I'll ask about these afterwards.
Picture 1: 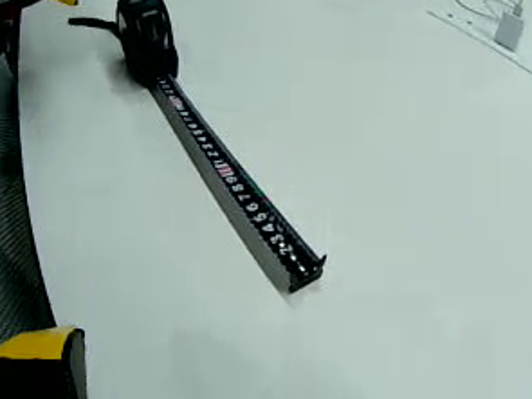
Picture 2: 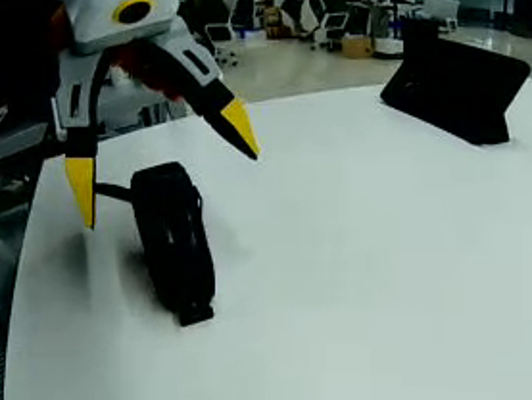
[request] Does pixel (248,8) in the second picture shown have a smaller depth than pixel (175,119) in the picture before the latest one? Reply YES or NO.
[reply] NO
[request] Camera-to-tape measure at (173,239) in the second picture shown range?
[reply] 10.2 in
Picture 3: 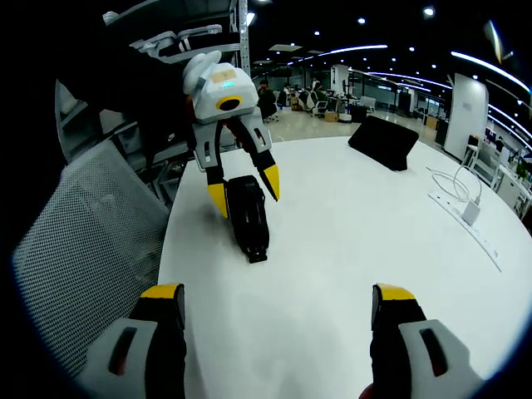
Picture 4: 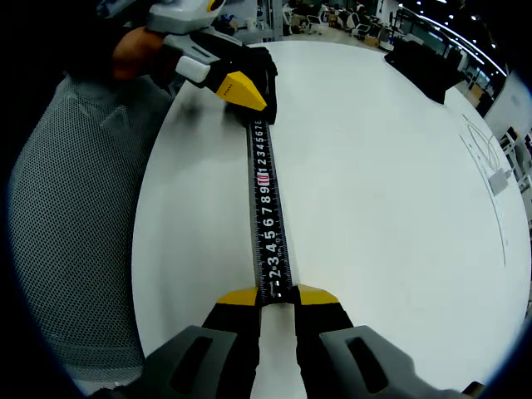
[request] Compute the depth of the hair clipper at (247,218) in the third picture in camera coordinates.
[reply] 8.2 in
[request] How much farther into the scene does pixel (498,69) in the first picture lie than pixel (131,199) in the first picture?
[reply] 5.1 in
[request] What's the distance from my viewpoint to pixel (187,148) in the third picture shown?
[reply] 37.2 in
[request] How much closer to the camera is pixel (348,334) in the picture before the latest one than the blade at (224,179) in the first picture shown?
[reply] 5.4 in
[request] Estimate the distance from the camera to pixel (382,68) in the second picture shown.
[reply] 157.3 in
